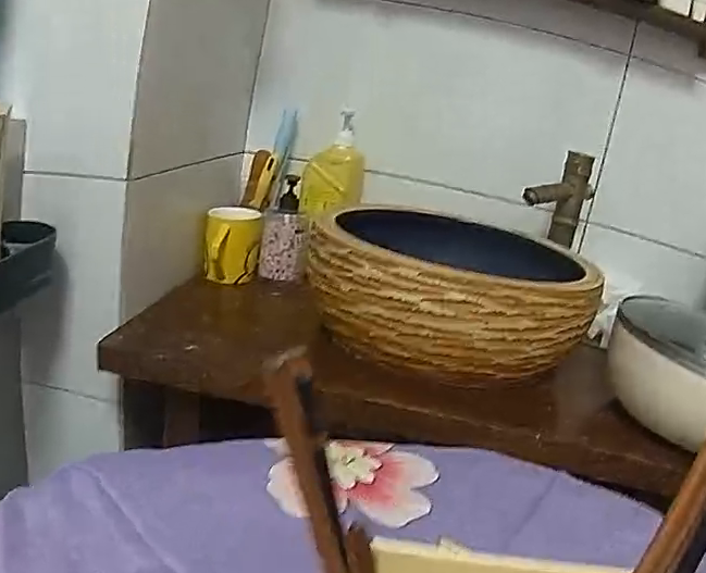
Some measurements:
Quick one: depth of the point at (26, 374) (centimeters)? Its depth is about 88.0 cm.
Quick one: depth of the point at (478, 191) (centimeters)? Its depth is about 110.8 cm.
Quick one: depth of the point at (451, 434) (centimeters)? Its depth is about 70.4 cm.
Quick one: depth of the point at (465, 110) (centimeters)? Its depth is about 107.7 cm.
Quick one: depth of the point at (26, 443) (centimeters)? Its depth is about 91.5 cm.
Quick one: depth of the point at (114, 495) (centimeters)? Its depth is about 46.3 cm.
